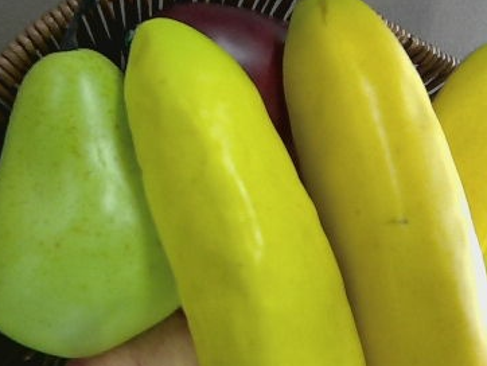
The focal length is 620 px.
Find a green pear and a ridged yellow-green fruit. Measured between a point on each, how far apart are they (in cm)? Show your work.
Green pear: pixel (71, 277), depth ≈ 16.7 cm
Ridged yellow-green fruit: pixel (382, 185), depth ≈ 16.3 cm
Difference across the image ≈ 8.6 cm
Depth difference = 16.7 − 16.3 = 0.4 cm
Total distance = √(difference across the image² + depth difference²) = √(8.6² + 0.4²) = 8.6 cm
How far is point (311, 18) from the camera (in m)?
0.19
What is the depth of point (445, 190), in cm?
16.3
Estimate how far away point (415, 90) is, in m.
0.17
